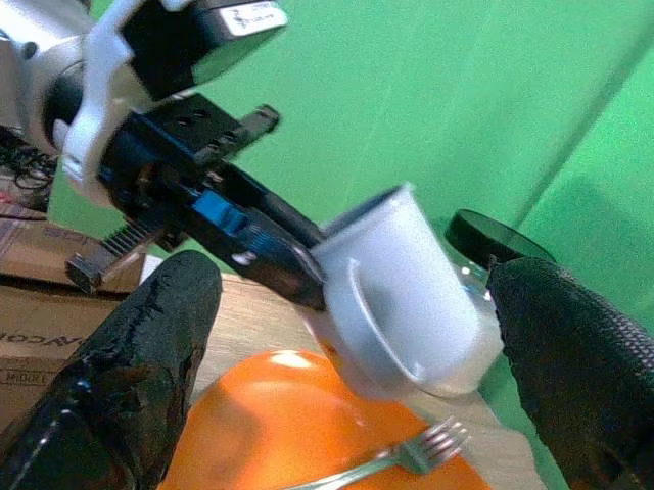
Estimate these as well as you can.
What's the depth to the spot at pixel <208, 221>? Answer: Approximately 6.1 in.
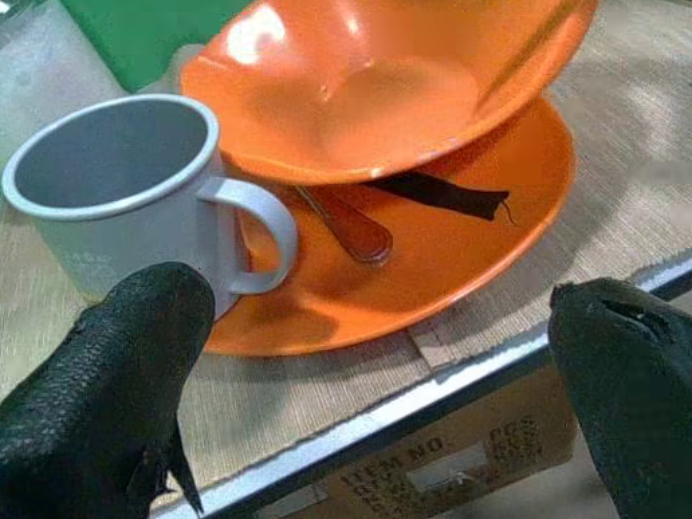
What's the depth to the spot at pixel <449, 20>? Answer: Approximately 11.7 in.
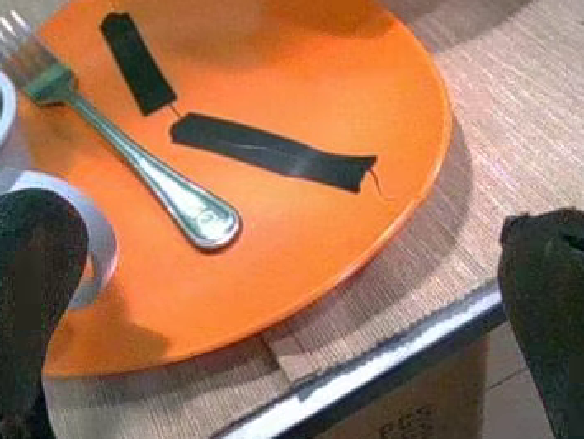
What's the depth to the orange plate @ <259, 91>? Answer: Approximately 11.3 in.
